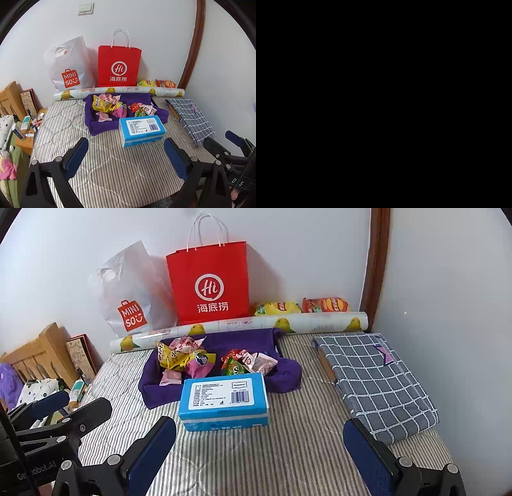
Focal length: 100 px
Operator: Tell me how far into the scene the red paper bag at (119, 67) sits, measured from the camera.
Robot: Approximately 0.489 m.
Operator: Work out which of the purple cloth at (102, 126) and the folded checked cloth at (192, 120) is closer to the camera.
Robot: The purple cloth.
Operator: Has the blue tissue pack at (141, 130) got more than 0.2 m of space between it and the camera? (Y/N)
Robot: Y.
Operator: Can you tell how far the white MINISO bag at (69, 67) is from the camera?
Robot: Approximately 0.389 m.
